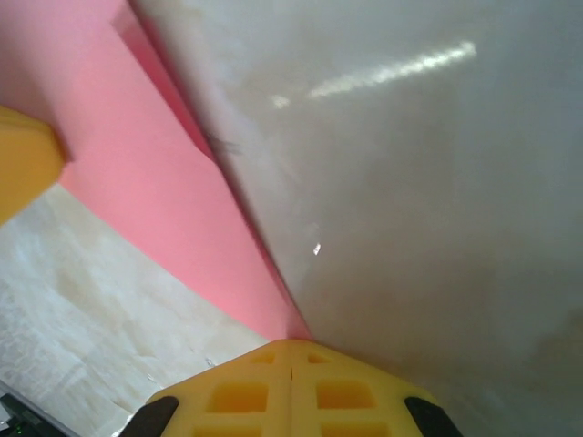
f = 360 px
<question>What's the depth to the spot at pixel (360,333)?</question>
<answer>~0.077 meters.</answer>
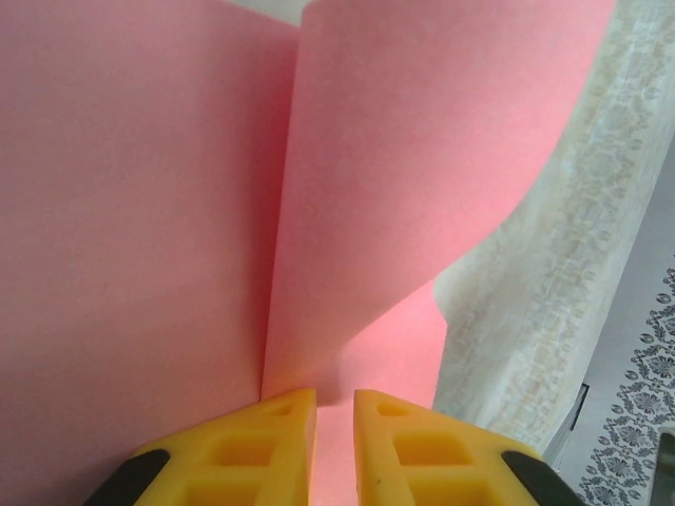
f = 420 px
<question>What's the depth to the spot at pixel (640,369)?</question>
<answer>~0.542 meters.</answer>
